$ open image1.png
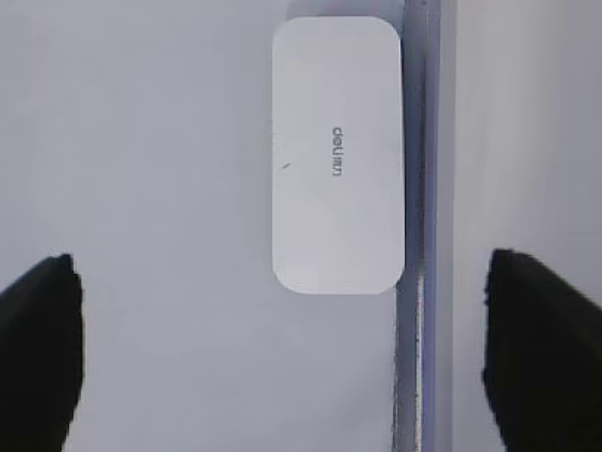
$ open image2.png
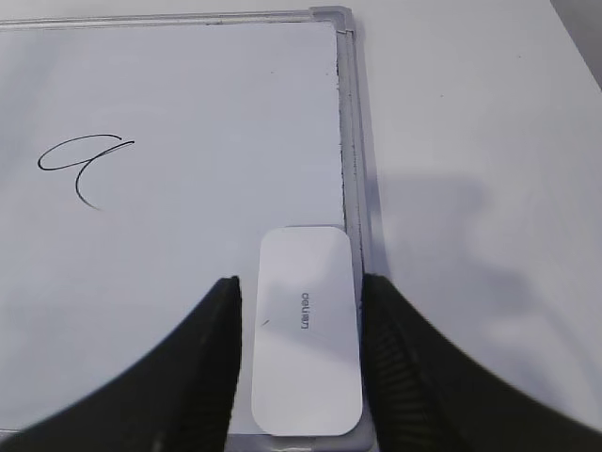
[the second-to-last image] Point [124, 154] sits 376mm from the camera.
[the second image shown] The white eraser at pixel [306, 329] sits 275mm from the camera.
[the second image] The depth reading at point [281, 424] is 244mm.
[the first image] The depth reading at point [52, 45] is 376mm.
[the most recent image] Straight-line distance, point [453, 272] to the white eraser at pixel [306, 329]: 124mm.
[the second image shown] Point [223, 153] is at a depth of 397mm.
